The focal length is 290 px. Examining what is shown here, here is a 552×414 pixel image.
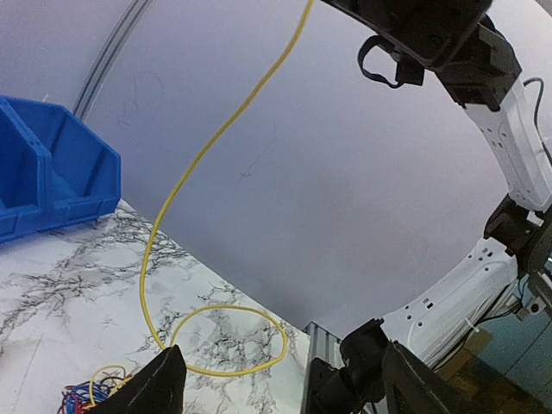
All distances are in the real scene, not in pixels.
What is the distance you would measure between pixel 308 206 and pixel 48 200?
42.6 centimetres

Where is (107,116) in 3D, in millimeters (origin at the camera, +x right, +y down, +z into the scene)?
(-408, -224, 574)

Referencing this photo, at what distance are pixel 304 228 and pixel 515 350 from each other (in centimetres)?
303.1

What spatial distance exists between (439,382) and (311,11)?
1.989ft

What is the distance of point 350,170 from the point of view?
0.519 metres

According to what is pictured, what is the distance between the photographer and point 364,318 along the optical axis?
0.562 m

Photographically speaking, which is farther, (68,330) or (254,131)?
(254,131)

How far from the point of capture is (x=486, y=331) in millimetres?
2061

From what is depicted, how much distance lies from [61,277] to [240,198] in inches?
13.84

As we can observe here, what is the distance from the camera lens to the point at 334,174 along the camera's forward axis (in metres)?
0.525

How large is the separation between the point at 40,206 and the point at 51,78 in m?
0.384

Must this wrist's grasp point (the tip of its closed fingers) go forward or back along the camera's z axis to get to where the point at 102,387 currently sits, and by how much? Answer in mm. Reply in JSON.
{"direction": "forward", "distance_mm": 112}

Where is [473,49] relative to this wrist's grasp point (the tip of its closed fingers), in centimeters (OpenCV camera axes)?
(15.6, -18.6, 8.3)

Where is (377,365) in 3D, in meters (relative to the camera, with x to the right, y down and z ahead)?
(0.111, 0.177, 0.295)

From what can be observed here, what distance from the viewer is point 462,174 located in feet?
1.595

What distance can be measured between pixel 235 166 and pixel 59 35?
1.546 feet

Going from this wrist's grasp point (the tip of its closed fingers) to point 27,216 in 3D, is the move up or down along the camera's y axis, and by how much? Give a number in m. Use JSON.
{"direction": "up", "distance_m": 0.049}

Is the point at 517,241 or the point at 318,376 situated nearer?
the point at 517,241

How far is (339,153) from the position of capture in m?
0.517

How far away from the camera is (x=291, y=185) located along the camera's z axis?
54.0 cm

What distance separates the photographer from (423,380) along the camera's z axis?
64mm

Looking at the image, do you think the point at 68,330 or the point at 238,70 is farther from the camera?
the point at 238,70

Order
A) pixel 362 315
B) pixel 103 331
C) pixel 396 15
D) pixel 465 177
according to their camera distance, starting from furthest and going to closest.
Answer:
pixel 362 315, pixel 465 177, pixel 103 331, pixel 396 15

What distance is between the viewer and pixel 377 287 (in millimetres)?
546

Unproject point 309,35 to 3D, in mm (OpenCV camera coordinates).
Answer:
(53, -339, 488)

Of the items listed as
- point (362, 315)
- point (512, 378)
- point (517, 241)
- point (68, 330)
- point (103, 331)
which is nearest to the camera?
point (68, 330)

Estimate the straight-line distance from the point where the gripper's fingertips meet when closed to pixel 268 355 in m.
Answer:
0.349
